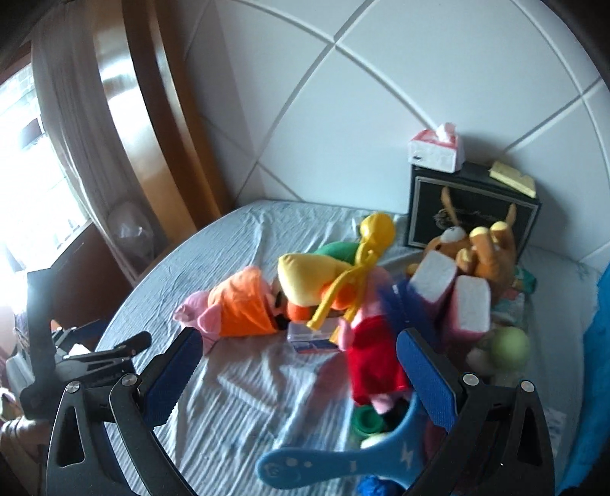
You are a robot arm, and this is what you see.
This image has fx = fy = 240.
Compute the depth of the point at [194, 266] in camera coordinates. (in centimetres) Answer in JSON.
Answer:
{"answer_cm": 57}
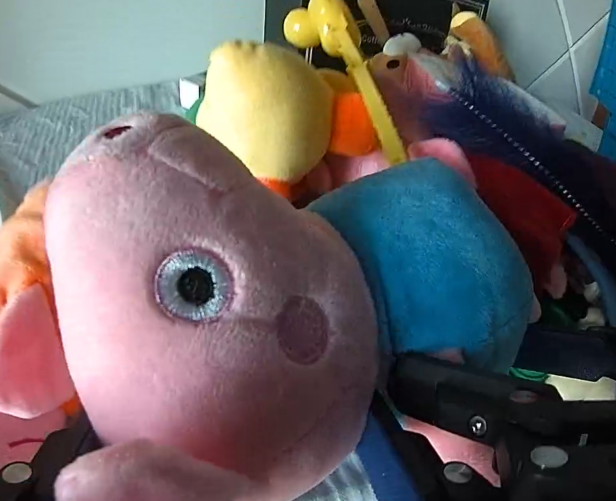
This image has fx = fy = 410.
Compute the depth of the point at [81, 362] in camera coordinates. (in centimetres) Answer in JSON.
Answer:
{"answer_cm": 8}
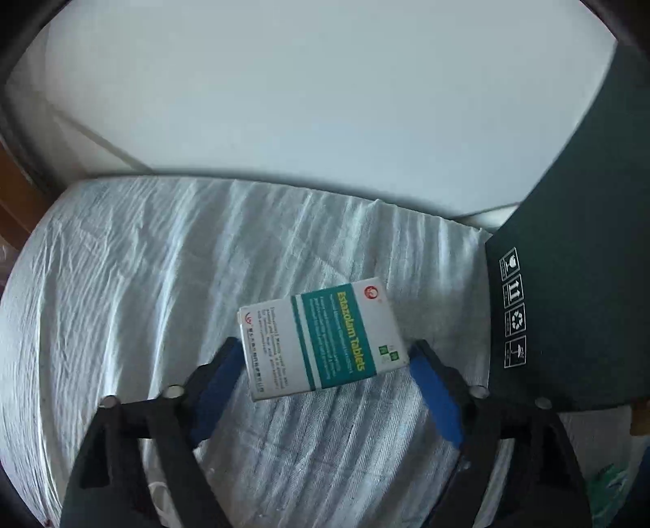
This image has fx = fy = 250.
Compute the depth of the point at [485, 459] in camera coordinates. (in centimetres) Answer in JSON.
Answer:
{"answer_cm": 4}
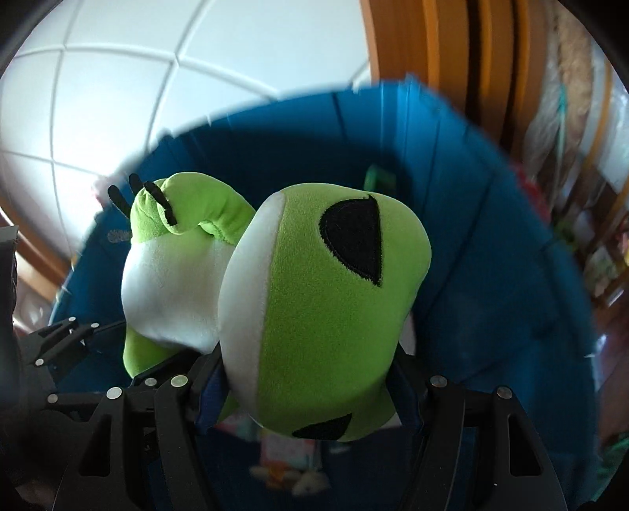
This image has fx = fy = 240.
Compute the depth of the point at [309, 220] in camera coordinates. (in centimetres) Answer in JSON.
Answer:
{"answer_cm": 9}
